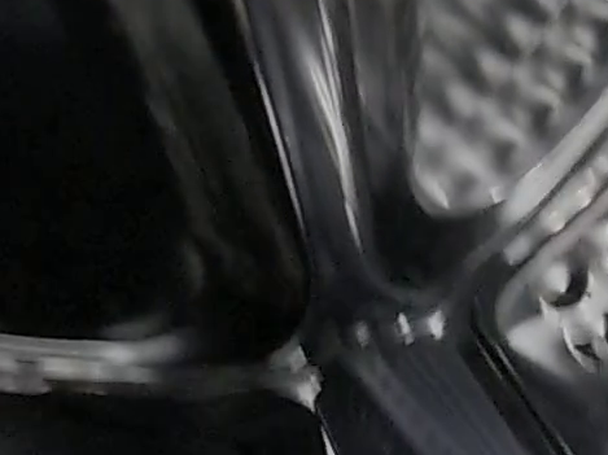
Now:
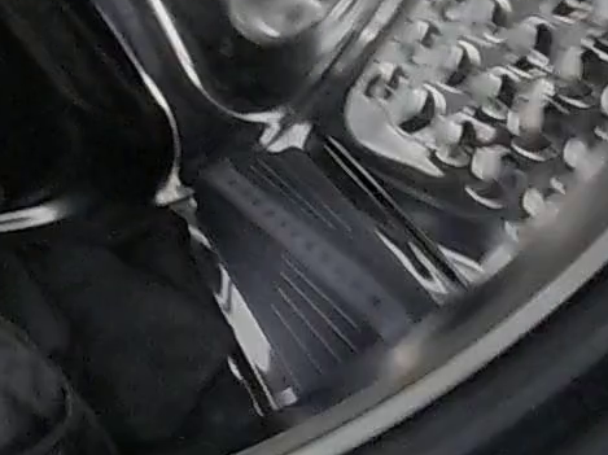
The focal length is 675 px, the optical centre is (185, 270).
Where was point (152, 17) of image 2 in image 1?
[327, 151]
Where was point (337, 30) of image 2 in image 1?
[519, 212]
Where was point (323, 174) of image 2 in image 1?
[475, 380]
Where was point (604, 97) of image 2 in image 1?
out of view
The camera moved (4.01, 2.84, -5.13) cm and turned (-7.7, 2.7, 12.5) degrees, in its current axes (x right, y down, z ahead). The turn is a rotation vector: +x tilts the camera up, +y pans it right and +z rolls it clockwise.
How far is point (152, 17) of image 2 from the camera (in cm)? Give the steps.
In image 1: (327, 151)
Lens distortion: too large to triangulate
Estimated depth ≈ 28.5 cm
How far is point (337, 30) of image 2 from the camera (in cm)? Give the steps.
In image 1: (519, 212)
Lens distortion: too large to triangulate
Estimated depth ≈ 32.7 cm
